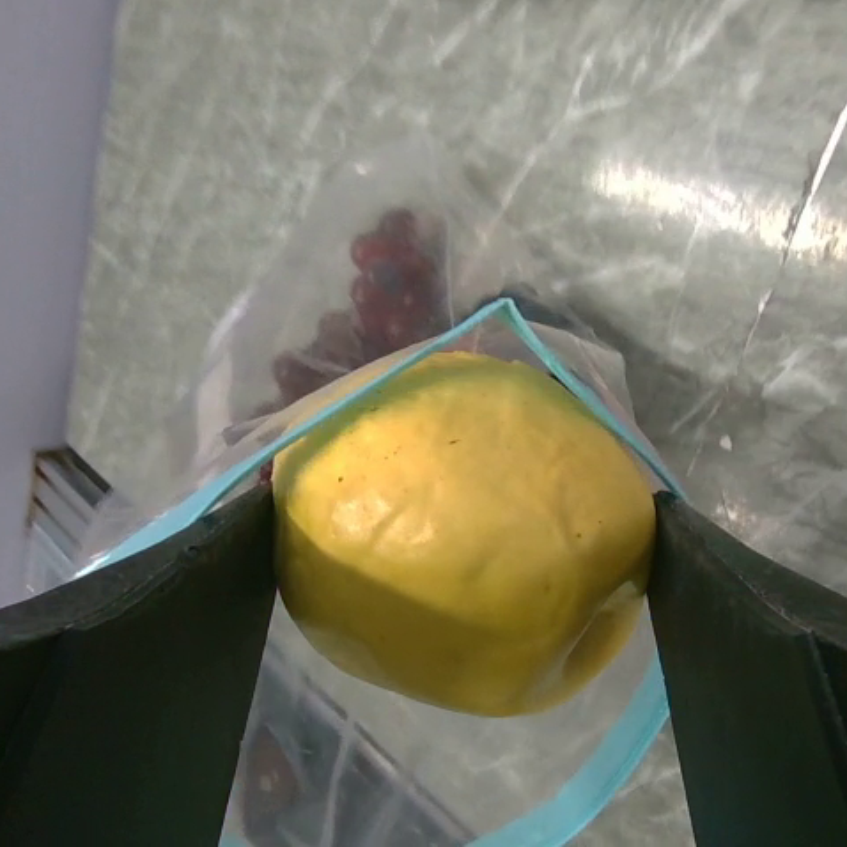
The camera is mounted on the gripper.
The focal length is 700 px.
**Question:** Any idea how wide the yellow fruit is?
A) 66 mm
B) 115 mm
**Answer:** A

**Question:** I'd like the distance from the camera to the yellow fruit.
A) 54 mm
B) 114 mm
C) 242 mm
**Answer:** B

